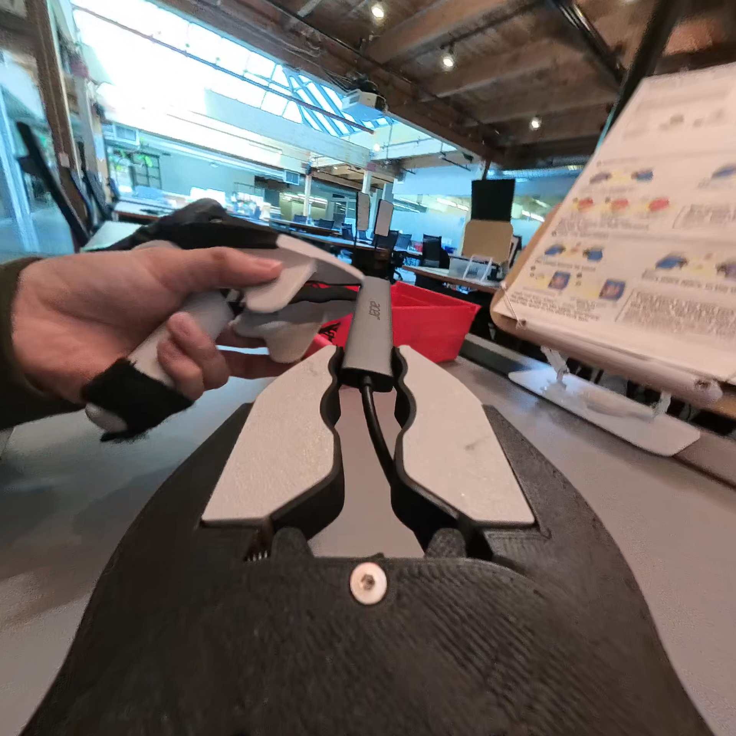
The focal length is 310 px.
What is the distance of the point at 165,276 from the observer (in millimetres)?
158

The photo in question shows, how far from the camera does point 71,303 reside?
14.7 centimetres

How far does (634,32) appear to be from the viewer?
3.19 meters

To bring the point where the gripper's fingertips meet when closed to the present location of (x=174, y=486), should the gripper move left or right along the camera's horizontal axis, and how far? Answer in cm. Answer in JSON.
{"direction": "left", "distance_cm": 4.4}

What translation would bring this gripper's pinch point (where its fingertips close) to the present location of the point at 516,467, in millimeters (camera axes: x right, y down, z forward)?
(36, 32, -70)

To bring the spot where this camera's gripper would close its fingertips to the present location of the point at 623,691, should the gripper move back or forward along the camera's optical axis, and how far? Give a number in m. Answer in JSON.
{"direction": "back", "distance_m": 0.105}

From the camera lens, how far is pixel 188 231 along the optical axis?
0.18 metres

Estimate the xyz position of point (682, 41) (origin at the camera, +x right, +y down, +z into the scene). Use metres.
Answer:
(3.498, -3.639, 3.439)

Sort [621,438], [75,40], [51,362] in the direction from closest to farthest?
[51,362], [621,438], [75,40]

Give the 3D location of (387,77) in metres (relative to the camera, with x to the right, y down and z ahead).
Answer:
(0.312, -4.674, 4.970)

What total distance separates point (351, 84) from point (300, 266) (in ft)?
20.20

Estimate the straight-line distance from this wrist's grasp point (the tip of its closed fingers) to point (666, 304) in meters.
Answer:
0.40

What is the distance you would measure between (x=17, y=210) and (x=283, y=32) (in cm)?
458.6

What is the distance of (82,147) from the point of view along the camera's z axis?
4.41 metres

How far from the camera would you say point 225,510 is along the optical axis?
6.5cm

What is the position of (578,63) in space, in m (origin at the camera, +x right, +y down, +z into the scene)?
(2.812, -4.079, 4.130)

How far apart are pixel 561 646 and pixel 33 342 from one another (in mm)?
213

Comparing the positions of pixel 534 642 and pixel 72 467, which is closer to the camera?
pixel 534 642

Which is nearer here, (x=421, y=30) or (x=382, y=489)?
(x=382, y=489)

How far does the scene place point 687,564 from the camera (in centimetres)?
22.8

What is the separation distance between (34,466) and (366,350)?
0.26 m

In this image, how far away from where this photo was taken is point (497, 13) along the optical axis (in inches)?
140.71

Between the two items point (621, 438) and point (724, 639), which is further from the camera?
point (621, 438)

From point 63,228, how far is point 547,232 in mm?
7060

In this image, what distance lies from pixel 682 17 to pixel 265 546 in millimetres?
5361

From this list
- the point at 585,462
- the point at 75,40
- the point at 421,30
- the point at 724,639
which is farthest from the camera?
the point at 75,40

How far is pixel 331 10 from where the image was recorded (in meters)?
4.01
